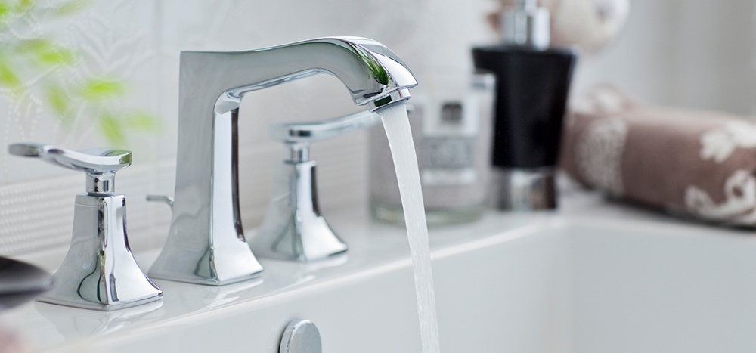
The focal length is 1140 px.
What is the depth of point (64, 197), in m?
0.687
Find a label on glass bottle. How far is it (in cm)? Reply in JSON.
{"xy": [448, 144], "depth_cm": 83.3}
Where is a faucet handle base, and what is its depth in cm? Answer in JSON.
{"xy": [100, 261], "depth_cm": 61.1}
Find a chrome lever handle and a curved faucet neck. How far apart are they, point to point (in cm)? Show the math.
Chrome lever handle: at (80, 162), depth ~ 58.1 cm
Curved faucet neck: at (221, 134), depth ~ 66.5 cm
Gap in the image plane ~ 6.2 cm
Depth gap = 66.5 - 58.1 = 8.4 cm
Total distance = sqrt(gap in the image plane**2 + depth gap**2) = sqrt(6.2**2 + 8.4**2) = 10.4 cm
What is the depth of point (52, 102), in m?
0.674
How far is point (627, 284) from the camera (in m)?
0.860
